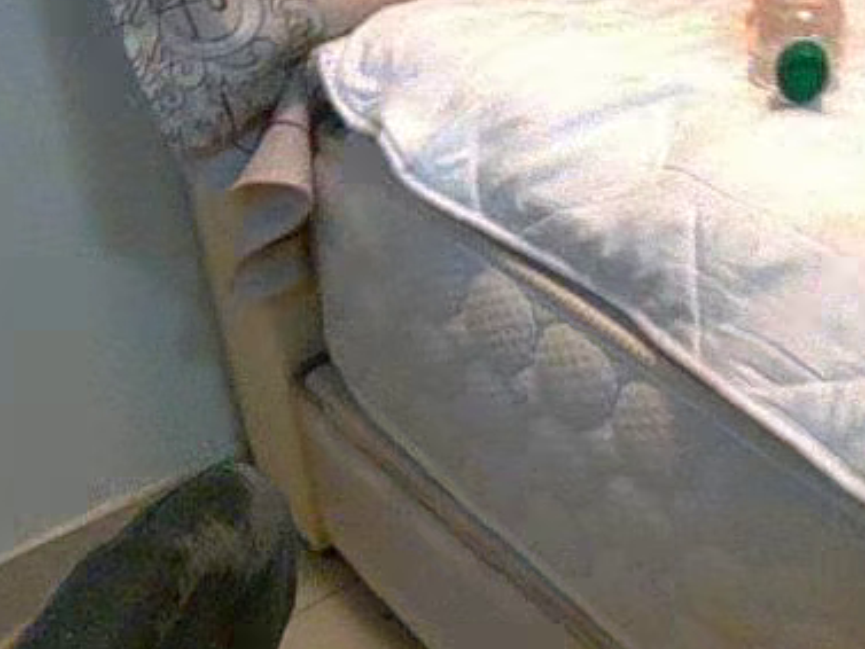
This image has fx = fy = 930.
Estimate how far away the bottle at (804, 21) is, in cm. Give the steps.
True size ≈ 5.8 cm
Endpoints: (749, 21), (843, 21)
Size in the image = 843 − 749 = 94 px
Distance from the camera = focal length × true size ÷ size in the image = 930 × 5.8 ÷ 94 = 57.4 cm
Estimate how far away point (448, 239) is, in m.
0.610
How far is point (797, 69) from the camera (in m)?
0.519
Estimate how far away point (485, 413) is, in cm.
65.0
